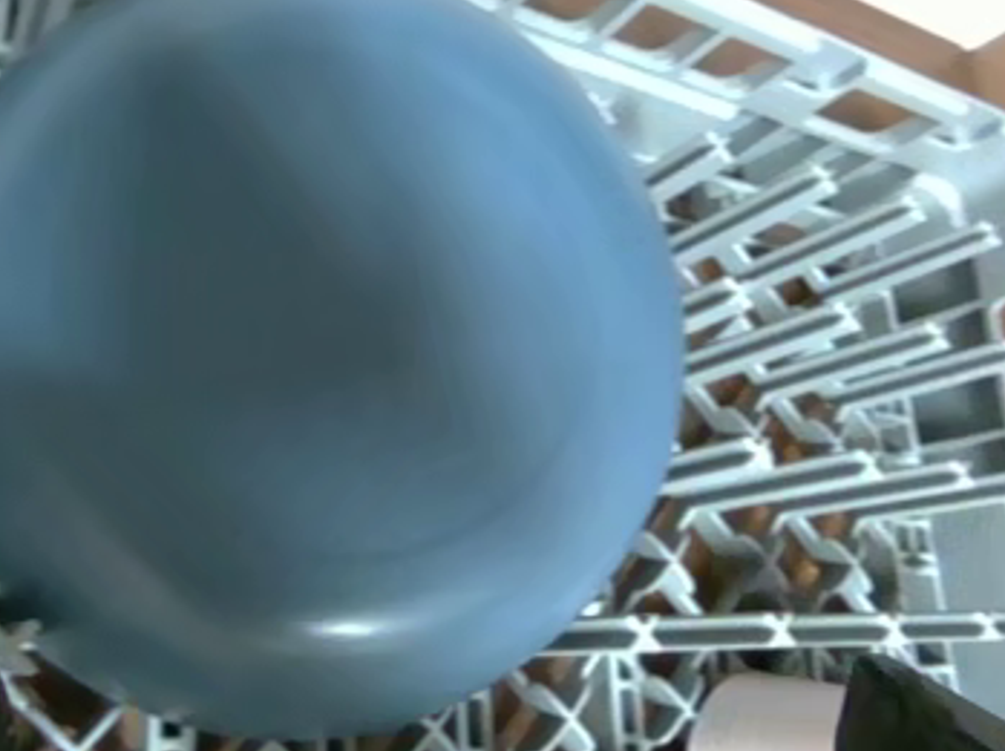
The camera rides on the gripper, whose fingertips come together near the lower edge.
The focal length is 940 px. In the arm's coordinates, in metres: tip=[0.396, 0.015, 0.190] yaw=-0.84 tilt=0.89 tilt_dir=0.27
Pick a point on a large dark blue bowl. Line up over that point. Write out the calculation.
Large dark blue bowl: at (295, 340)
Going straight down, the gripper lands at: (82, 730)
Error right in the picture ≈ 0.018 m
Error up in the picture ≈ 0.079 m
Picture right, in the arm's axes = (cos(yaw), sin(yaw)) = (cos(-0.84), sin(-0.84)) = (0.667, -0.745)
Picture up, in the arm's axes = (-sin(yaw), cos(yaw)) = (0.745, 0.667)
Move = error right · picture right + error up · picture up = 0.018 · (0.667, -0.745) + 0.079 · (0.745, 0.667) = (0.071, 0.039) m
Target = tip + move = (0.396, 0.015) + (0.071, 0.039) = (0.467, 0.054) m
Distance to move = √(0.071² + 0.039²) = 0.081 m
Already lined up (within 0.02 m)? 0.081 ≥ 0.02, so no
